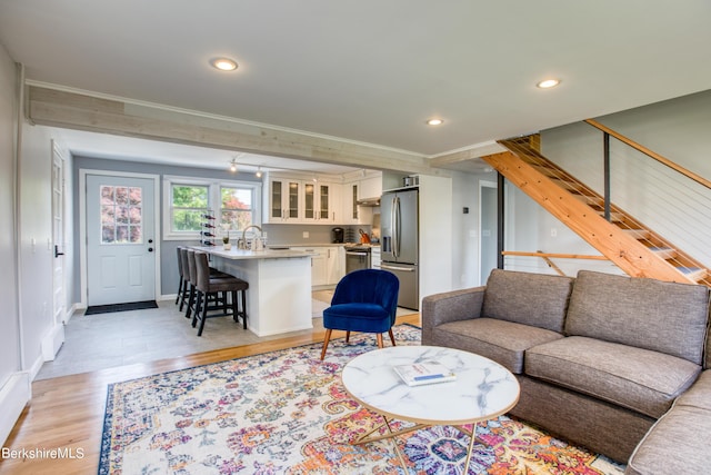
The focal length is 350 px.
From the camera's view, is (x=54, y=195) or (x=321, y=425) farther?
(x=54, y=195)

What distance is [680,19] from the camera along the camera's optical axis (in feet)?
6.38

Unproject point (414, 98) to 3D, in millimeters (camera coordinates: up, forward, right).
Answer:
(1206, 3078, 516)

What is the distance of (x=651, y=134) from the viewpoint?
3.93 m

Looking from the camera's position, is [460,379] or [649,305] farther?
[649,305]

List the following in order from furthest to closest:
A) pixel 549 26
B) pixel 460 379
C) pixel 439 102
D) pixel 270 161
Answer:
pixel 270 161 > pixel 439 102 > pixel 549 26 > pixel 460 379

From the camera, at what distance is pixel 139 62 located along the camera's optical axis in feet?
7.93

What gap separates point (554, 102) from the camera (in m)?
3.21

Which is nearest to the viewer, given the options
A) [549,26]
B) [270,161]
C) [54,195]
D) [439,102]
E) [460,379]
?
[460,379]

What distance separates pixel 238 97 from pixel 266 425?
2.53 metres

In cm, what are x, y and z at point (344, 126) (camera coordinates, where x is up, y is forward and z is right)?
(120, 383, -11)

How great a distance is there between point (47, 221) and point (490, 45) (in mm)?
4145

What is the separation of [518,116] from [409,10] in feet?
7.13

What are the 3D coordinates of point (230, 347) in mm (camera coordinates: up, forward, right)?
(-1117, 3600, -1269)

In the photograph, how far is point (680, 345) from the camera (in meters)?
2.00

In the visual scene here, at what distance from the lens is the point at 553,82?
9.12 ft

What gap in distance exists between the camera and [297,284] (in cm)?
420

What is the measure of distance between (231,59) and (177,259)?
469 cm

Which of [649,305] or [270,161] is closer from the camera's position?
[649,305]

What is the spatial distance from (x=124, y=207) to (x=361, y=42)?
5.42 metres

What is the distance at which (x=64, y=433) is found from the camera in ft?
6.84

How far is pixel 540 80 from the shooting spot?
274 cm

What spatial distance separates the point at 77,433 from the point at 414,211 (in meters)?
4.39
